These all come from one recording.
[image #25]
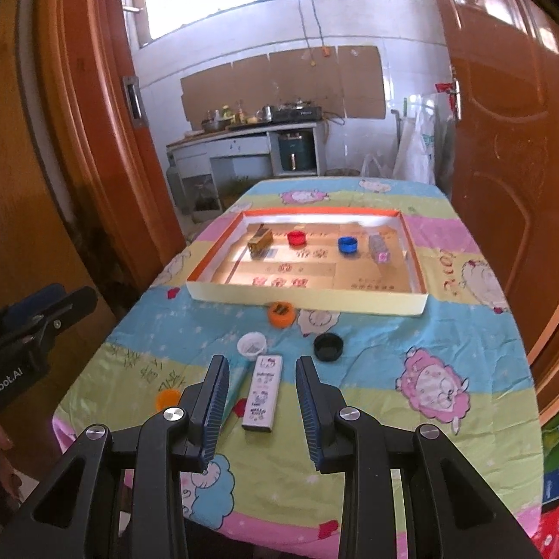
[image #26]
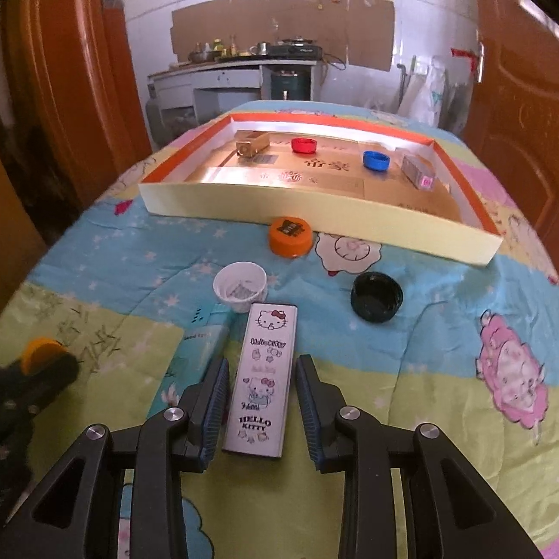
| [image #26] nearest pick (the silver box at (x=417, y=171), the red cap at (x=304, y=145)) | the silver box |
